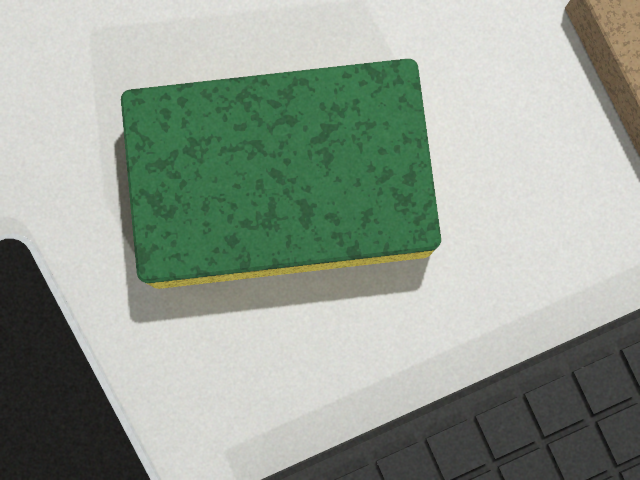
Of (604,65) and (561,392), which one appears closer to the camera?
(561,392)

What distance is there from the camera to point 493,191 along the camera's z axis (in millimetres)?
374

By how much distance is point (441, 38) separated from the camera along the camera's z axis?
38.1cm

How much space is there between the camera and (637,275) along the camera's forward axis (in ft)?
1.212

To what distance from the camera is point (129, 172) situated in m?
0.344

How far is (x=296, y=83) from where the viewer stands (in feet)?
1.144

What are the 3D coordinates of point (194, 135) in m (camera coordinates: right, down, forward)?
(-0.044, -0.037, 0.346)

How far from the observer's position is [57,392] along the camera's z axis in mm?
355

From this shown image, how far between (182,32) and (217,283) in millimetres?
98

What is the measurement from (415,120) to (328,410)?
110 mm

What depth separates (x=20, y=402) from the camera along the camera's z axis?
35.4 centimetres

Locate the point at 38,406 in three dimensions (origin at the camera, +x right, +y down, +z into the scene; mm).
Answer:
(-101, 60, 354)

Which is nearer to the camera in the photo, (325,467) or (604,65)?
(325,467)

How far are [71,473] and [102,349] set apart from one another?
45 millimetres

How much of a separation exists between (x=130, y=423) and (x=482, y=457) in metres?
0.126

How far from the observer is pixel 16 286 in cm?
36.0

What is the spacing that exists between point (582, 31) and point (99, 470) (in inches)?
9.49

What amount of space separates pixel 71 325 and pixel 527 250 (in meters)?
0.170

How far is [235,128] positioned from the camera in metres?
0.346

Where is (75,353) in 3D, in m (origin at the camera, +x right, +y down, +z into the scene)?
(-0.088, 0.041, 0.357)
